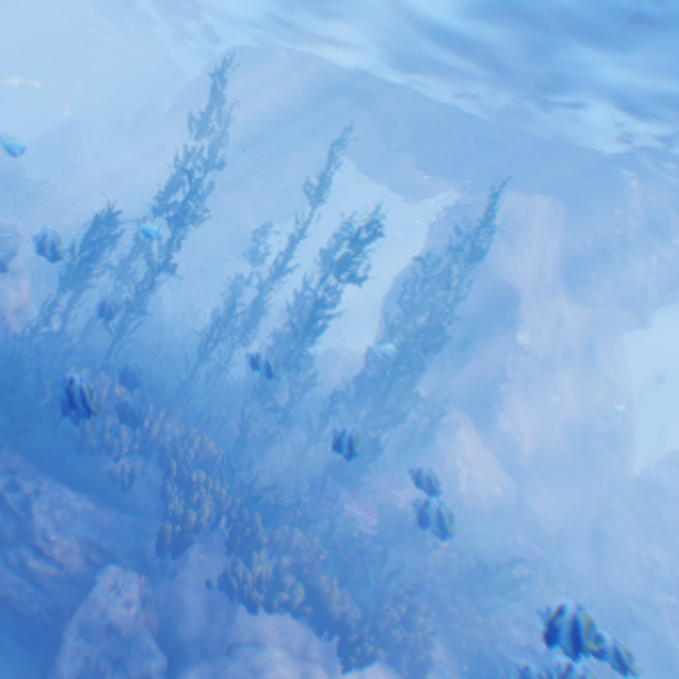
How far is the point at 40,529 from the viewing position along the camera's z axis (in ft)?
36.2

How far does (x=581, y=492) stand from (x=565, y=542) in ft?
6.01

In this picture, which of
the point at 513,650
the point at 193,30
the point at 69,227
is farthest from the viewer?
the point at 193,30

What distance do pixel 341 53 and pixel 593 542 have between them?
1859 cm

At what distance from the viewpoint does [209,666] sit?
10.8 m

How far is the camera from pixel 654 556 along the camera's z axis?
881 inches

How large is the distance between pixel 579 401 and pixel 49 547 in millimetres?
19797

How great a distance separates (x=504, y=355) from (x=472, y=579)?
7508mm

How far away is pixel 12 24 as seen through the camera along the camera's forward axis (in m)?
65.2

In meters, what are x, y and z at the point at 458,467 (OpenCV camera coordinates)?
(3.02, 3.28, 22.27)

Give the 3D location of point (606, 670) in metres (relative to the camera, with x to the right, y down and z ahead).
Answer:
(5.06, 6.37, 17.55)

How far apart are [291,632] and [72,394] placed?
5.00m

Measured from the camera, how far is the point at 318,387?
2460 cm

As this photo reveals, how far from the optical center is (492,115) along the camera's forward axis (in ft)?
88.3

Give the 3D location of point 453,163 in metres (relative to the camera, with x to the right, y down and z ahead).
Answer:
(4.18, -6.84, 28.36)

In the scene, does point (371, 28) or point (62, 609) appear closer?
point (62, 609)

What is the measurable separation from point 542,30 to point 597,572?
14163 mm

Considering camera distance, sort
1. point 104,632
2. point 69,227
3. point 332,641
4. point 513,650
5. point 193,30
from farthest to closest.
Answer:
point 193,30 → point 69,227 → point 513,650 → point 332,641 → point 104,632

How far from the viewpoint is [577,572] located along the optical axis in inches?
831

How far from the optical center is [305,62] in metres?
30.7

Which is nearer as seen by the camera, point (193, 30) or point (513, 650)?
point (513, 650)

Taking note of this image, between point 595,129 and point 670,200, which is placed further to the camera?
point 670,200

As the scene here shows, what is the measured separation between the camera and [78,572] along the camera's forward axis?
37.2 ft
